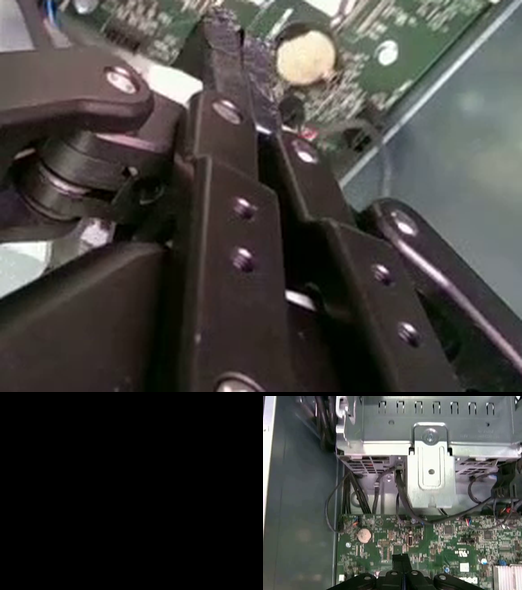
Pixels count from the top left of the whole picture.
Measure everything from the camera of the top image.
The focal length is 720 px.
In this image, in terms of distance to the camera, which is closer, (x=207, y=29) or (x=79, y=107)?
(x=79, y=107)

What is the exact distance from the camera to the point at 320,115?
0.256 meters

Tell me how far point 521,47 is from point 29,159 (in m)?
0.163

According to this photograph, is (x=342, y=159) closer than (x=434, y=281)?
No

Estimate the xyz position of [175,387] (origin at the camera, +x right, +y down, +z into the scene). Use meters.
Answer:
(-0.008, 0.017, 0.065)

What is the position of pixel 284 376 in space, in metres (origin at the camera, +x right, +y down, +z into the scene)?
(0.002, 0.017, 0.072)

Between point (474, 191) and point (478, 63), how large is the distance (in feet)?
0.133

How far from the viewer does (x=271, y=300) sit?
3.19 inches

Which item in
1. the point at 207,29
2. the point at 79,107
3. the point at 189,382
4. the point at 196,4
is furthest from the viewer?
the point at 196,4

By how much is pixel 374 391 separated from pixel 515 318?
4.5 cm

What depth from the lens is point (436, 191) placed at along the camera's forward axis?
0.236m

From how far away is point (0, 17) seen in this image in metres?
0.235

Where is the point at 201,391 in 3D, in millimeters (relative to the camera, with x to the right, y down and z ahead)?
(-5, 17, 64)

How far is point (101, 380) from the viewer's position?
6.8cm

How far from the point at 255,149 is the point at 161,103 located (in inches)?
0.78

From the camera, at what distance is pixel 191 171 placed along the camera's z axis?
9.9 cm

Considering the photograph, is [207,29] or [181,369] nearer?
[181,369]

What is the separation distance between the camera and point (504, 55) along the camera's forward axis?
222 mm

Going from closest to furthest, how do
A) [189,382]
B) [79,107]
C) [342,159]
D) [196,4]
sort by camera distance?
1. [189,382]
2. [79,107]
3. [196,4]
4. [342,159]

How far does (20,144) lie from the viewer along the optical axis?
9.6 centimetres

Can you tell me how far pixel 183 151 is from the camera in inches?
4.21

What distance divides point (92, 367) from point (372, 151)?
0.654ft

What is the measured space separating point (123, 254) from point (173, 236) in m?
0.012
